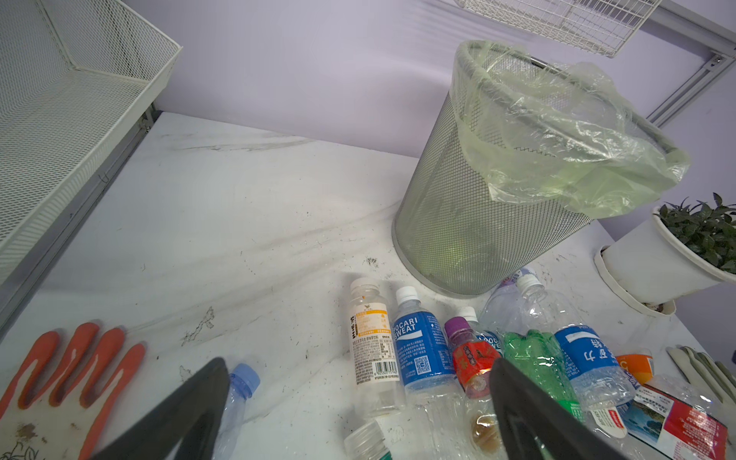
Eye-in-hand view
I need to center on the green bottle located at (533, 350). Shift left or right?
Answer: Right
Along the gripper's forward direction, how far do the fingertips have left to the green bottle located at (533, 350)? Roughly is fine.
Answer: Around 15 cm
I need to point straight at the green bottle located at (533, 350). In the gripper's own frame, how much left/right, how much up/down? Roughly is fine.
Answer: 20 cm to the right; 17 cm down
